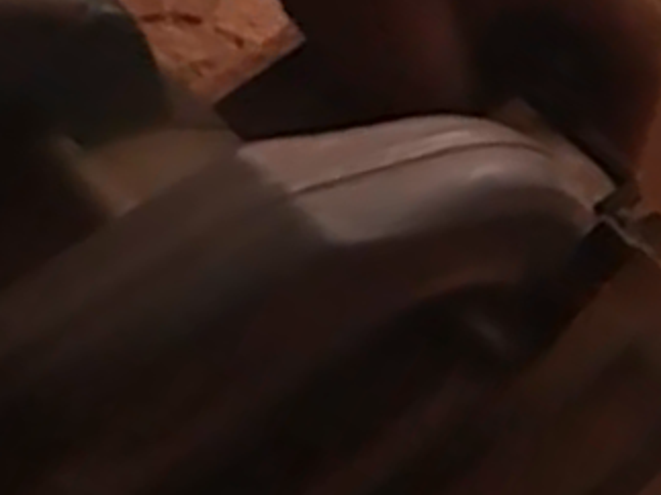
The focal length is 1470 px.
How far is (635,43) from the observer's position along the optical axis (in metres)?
0.375

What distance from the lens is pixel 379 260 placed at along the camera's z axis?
26.8 cm

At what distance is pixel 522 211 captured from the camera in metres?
0.305

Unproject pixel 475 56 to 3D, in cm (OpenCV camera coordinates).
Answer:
(3.6, -4.7, 36.0)

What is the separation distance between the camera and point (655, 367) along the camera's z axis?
0.375 metres

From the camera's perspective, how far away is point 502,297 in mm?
319

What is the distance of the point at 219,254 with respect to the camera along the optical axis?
25.2 centimetres

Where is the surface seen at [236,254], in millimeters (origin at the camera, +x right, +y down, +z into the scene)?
(-16, 1, 252)

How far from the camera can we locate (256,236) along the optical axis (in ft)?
0.834

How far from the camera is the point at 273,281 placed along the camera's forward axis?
25.2 cm

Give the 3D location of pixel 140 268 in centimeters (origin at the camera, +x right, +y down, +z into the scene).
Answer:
(-3.2, 0.4, 24.9)

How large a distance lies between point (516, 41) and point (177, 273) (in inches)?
5.70

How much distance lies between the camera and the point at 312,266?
0.835 ft
